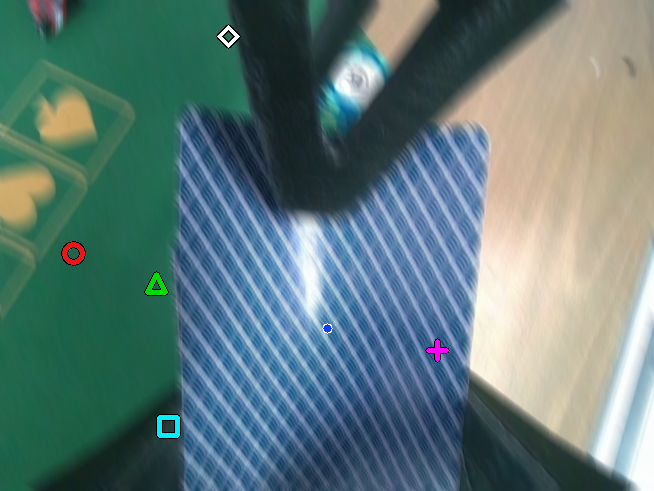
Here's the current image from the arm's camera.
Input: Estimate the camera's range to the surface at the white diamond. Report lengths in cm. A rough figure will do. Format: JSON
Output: {"value_cm": 23}
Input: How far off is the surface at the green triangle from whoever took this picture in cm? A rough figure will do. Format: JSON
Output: {"value_cm": 20}
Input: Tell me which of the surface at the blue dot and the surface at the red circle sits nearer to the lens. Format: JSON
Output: {"value": "surface at the blue dot"}
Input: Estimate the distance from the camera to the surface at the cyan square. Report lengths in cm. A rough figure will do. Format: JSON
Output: {"value_cm": 7}
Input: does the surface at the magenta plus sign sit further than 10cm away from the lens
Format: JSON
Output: {"value": false}
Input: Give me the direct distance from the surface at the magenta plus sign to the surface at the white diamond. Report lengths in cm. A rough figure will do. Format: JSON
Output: {"value_cm": 22}
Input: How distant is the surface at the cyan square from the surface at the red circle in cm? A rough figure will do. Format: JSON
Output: {"value_cm": 17}
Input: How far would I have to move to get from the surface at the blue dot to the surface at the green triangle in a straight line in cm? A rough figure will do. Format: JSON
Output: {"value_cm": 15}
